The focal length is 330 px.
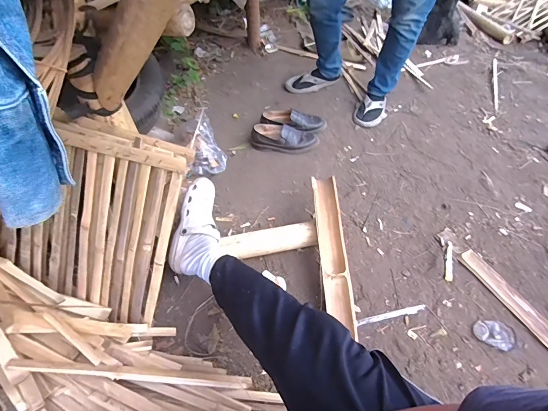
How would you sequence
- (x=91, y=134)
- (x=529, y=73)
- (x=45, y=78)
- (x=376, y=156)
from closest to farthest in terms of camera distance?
(x=45, y=78)
(x=91, y=134)
(x=376, y=156)
(x=529, y=73)

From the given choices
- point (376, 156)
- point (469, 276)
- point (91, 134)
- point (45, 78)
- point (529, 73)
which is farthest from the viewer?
point (529, 73)

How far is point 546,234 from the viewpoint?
114.9 cm

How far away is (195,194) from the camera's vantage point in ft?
3.02

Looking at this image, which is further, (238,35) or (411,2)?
(238,35)

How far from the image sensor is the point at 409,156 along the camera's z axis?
1.36m

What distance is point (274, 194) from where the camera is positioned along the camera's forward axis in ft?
4.00

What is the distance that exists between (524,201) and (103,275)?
142.4 cm

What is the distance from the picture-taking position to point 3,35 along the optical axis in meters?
0.22

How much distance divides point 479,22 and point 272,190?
83.69 inches

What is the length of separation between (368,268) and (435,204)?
1.303 feet

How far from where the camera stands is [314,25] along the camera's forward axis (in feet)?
4.31

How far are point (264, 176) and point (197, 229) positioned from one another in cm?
46.6

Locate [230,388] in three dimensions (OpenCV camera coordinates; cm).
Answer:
(-10.3, 43.1, 78.5)

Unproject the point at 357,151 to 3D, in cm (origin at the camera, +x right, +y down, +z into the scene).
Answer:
(34.4, -22.4, 138.3)

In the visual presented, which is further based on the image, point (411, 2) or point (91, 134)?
point (411, 2)

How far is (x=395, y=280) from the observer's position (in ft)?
3.34

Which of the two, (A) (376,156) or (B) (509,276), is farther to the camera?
(A) (376,156)

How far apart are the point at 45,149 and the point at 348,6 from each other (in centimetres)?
222.7

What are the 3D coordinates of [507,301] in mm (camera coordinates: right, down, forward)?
(681, 280, 972)

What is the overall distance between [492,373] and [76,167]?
1141 millimetres

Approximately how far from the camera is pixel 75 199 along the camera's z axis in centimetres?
79.8

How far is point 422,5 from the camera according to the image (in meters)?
1.12
